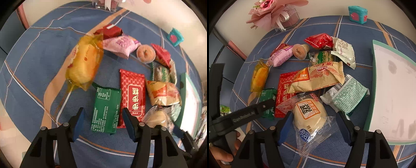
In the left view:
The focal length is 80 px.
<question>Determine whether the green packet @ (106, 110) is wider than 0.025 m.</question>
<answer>yes</answer>
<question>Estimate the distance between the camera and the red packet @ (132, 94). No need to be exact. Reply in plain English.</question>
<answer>Looks like 0.18 m.</answer>
